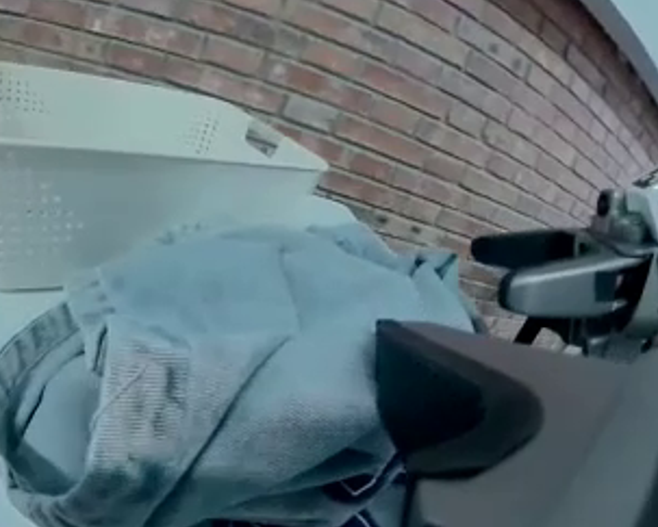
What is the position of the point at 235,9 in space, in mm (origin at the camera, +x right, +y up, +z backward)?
(-132, 446, -455)

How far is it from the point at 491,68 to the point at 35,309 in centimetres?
91.2

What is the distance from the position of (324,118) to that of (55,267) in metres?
0.567

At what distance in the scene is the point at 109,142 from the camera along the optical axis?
1.148 feet

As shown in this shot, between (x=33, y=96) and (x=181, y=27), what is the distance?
1.047 feet

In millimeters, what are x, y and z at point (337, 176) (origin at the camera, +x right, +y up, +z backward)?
(24, 184, -716)

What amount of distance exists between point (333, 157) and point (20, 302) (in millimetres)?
619

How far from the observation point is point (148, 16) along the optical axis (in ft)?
1.328

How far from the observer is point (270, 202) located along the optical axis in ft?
1.026

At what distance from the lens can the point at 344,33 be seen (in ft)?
1.787

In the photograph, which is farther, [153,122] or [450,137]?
[450,137]

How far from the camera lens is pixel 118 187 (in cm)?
18.8

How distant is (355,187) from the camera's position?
2.444ft

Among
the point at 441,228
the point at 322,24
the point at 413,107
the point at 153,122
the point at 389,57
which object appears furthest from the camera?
the point at 441,228

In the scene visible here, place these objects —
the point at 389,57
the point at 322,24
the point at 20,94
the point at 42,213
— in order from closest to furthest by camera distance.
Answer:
the point at 42,213
the point at 20,94
the point at 322,24
the point at 389,57

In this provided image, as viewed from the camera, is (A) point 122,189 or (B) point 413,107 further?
(B) point 413,107

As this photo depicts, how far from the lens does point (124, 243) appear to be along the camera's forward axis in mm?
228

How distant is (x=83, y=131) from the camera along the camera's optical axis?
315 mm

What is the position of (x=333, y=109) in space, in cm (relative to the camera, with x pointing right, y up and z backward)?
(2.3, 30.1, -62.5)

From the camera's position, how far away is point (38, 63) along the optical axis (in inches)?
14.48

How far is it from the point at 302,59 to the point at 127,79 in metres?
0.343

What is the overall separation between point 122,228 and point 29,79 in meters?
0.257

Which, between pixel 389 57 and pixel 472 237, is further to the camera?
pixel 472 237
